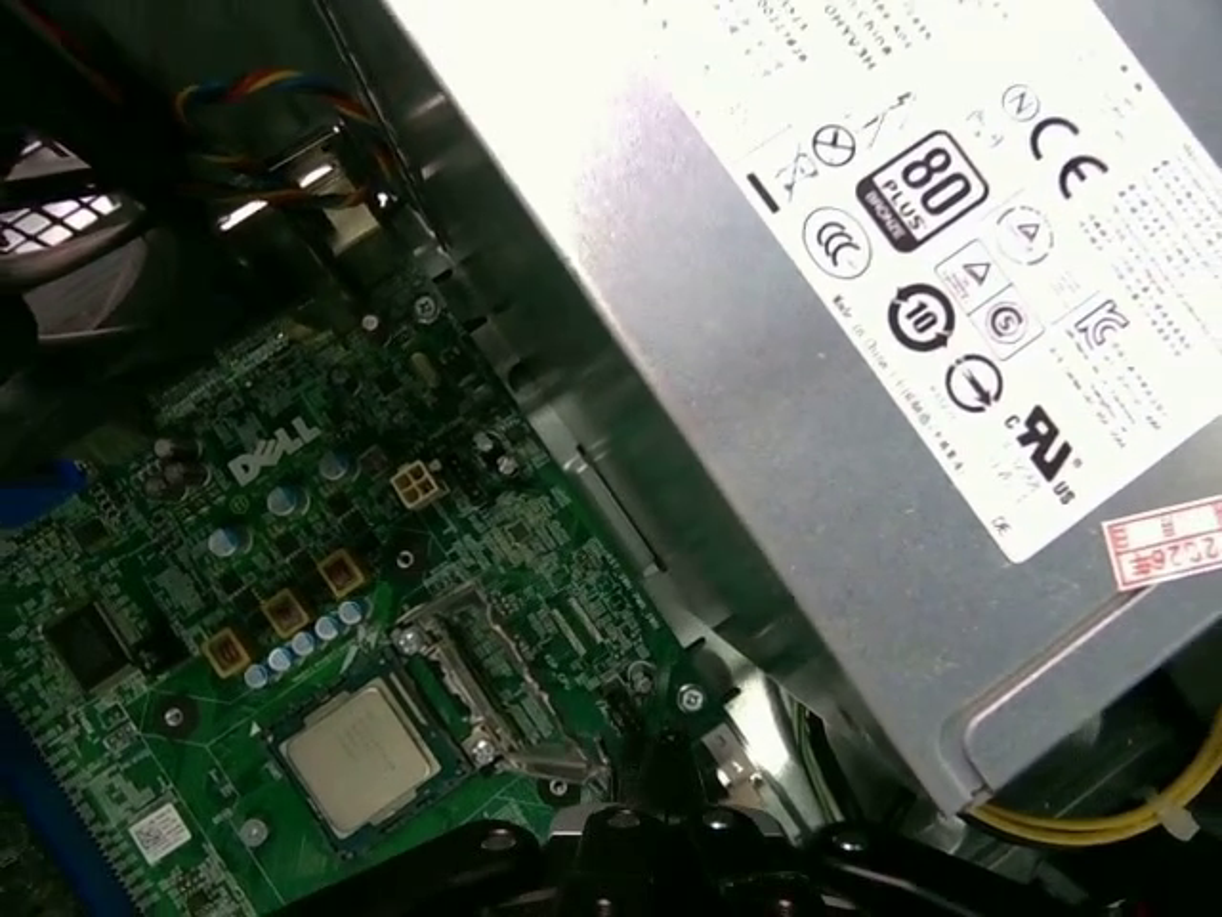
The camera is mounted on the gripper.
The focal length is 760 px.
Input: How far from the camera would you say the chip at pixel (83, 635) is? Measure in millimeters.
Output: 203 millimeters.
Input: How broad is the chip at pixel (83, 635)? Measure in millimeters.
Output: 16 millimeters.
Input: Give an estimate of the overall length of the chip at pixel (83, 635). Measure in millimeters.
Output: 23 millimeters.
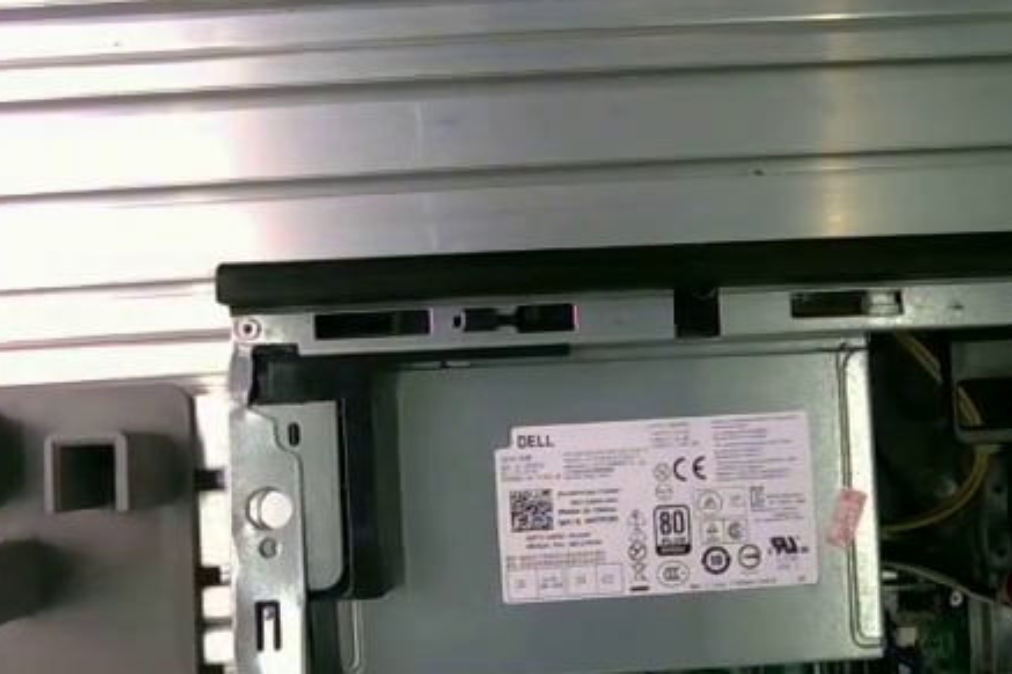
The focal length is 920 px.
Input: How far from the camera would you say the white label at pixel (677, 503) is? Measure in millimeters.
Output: 224 millimeters.
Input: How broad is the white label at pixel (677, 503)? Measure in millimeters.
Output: 42 millimeters.
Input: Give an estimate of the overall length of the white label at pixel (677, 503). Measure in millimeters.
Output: 77 millimeters.
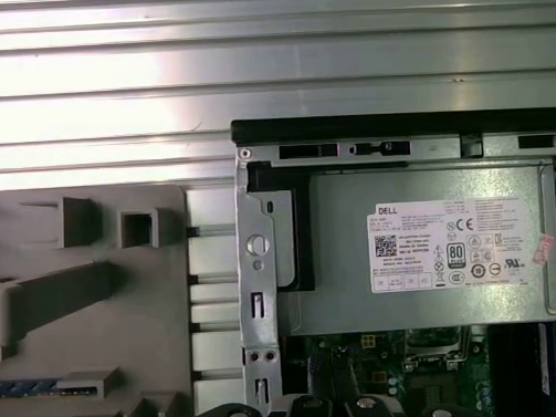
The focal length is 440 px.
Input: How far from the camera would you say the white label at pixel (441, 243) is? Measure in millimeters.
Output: 211 millimeters.
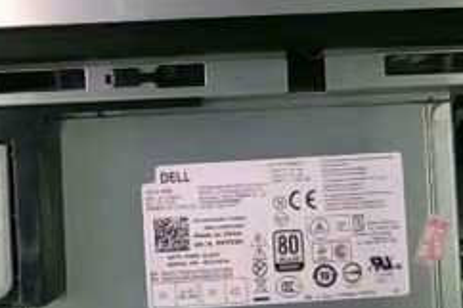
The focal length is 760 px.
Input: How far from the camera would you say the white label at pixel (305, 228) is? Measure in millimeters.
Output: 224 millimeters.
